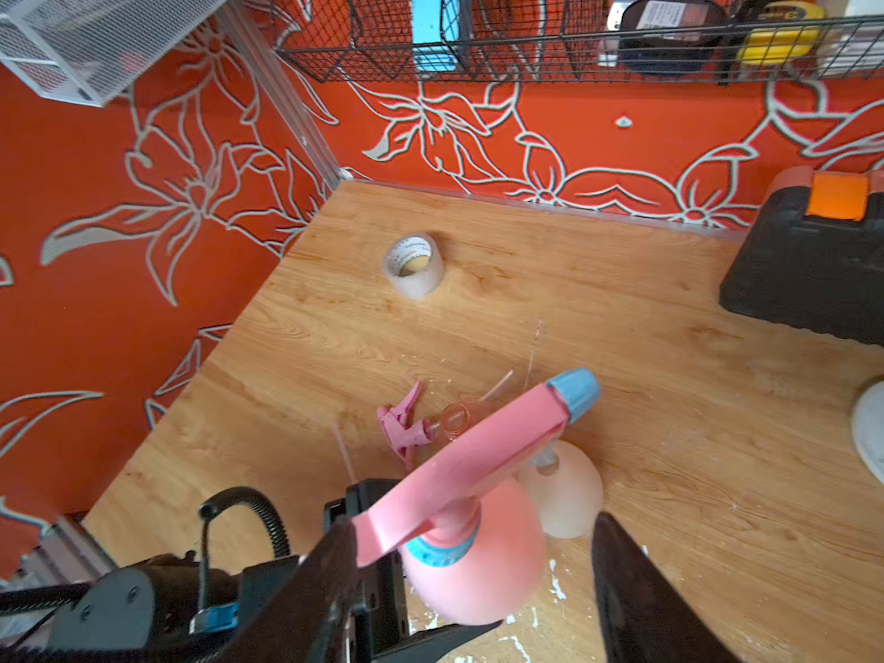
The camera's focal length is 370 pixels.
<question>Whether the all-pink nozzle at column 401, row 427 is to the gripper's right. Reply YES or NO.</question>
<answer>NO.</answer>
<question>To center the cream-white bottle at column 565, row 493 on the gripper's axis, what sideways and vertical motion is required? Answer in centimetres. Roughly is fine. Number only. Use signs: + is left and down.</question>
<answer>-7, 17</answer>
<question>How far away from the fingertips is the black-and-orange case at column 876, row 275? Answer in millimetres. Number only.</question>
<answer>425</answer>
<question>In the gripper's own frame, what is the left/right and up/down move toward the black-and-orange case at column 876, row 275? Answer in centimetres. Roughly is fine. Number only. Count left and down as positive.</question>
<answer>-35, 2</answer>
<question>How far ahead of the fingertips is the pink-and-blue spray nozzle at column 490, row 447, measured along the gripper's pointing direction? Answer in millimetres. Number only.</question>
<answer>25</answer>
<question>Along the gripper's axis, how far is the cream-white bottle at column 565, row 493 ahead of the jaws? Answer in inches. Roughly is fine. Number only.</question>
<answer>6</answer>
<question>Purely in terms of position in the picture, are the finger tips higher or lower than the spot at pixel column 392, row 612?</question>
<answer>Higher.</answer>
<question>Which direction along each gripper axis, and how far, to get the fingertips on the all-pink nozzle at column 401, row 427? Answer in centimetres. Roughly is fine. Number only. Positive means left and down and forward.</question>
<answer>10, 24, 32</answer>
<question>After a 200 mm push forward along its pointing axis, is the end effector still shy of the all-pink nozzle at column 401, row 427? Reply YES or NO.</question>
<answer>YES.</answer>
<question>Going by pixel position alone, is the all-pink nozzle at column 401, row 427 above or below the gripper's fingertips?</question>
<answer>Above.</answer>
